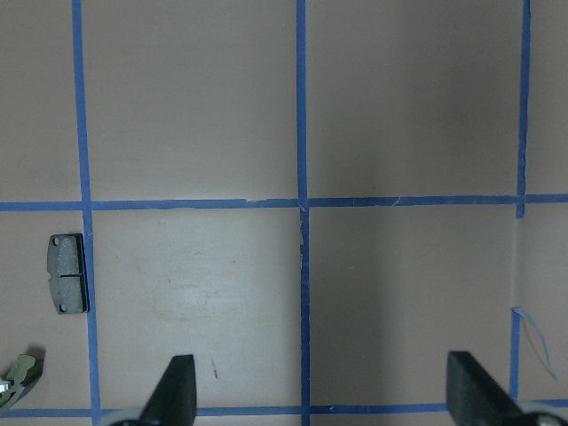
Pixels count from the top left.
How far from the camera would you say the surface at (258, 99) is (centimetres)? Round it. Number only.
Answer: 45
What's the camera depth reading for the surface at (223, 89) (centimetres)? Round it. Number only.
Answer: 45
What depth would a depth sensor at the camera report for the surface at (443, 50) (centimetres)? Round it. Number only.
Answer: 45
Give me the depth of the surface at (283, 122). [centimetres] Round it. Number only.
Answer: 45
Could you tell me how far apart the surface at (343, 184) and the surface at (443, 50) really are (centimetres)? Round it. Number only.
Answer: 18
